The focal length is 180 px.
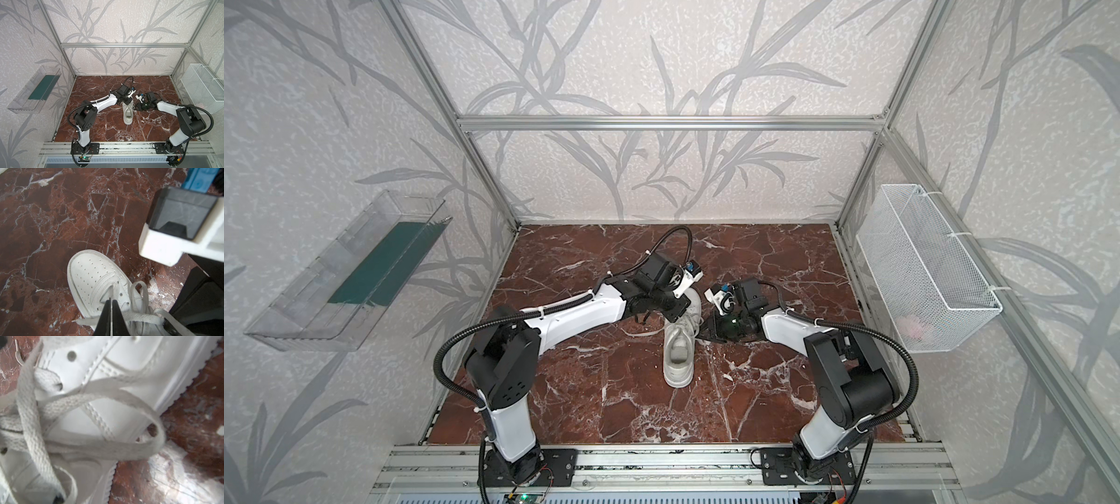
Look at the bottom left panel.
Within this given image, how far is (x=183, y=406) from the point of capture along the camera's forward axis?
0.397 feet

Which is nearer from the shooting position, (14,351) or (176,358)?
(176,358)

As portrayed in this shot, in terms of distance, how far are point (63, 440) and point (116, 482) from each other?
0.089 meters

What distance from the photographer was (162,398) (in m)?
0.097

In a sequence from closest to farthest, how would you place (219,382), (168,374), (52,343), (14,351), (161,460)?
1. (52,343)
2. (168,374)
3. (219,382)
4. (161,460)
5. (14,351)

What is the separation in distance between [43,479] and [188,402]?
9.0 cm

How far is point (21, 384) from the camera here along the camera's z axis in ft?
0.218

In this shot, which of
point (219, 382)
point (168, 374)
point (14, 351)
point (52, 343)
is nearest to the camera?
point (52, 343)

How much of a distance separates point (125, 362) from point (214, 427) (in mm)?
67

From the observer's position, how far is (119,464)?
153 millimetres

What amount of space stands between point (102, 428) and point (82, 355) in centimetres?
3.1

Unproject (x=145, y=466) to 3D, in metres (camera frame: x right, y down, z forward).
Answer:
(0.020, 0.029, 0.141)

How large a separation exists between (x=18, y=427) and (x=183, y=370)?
3.01 inches

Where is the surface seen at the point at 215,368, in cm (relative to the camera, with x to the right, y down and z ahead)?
(5.1, -2.6, 11.0)

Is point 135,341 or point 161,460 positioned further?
point 161,460

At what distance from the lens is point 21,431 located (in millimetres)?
72

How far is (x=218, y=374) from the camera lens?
11.0 centimetres

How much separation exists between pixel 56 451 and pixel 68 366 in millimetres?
35

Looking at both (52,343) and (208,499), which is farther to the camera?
(208,499)

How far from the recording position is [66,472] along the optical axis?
7.9 cm

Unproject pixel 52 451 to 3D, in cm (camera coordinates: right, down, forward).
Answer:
(-2.6, 1.3, 7.7)

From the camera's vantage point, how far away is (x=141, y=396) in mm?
86

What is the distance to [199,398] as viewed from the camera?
11.6cm
